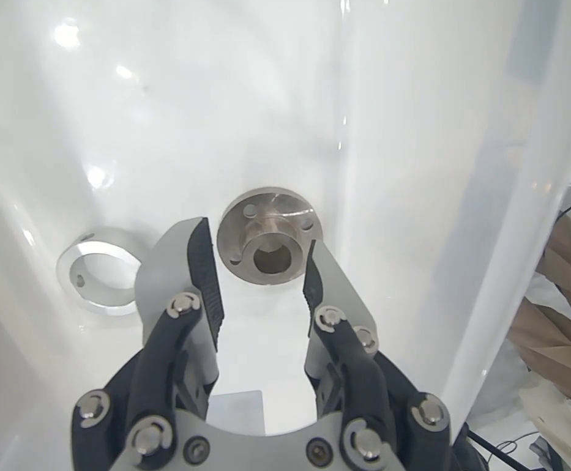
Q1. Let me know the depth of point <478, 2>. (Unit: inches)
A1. Around 5.0 inches.

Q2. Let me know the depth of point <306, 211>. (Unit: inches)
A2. Around 6.2 inches.

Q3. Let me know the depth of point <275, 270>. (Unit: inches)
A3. Around 6.4 inches.

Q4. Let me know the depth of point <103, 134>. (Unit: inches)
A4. Around 5.0 inches.

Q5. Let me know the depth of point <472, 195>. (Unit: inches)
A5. Around 6.7 inches.

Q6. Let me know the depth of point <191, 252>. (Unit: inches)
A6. Around 4.3 inches.

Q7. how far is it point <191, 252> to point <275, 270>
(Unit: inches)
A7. Around 2.5 inches.

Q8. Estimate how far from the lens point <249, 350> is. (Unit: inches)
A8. Around 8.0 inches.

